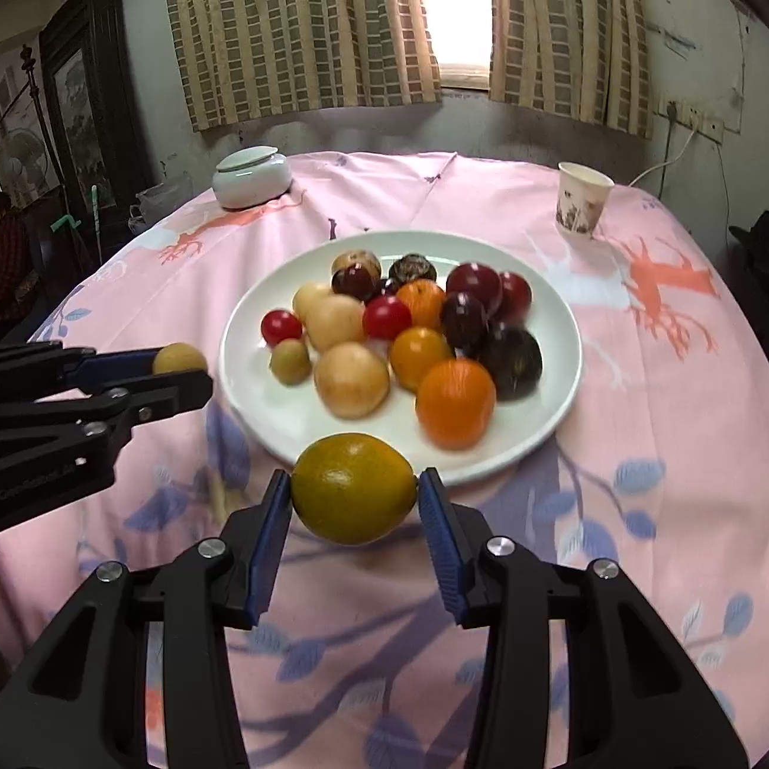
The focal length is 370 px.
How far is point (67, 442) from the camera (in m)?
0.07
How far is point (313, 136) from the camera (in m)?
1.04
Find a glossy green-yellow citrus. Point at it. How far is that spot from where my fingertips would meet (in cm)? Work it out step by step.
Where the fingertips would meet: pixel (361, 487), depth ≈ 12.9 cm
Glossy green-yellow citrus: pixel (354, 488), depth ≈ 10.8 cm
Ahead = object depth − fingertip depth = 10.8 − 12.9 = -2.1 cm
Right of the fingertips ≈ -0.2 cm
Down from the fingertips ≈ -0.5 cm
Distance = √(ahead² + right² + down²) = √((-2.1)² + (-0.2)² + (-0.5)²) = 2.2 cm
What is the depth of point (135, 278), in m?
0.42
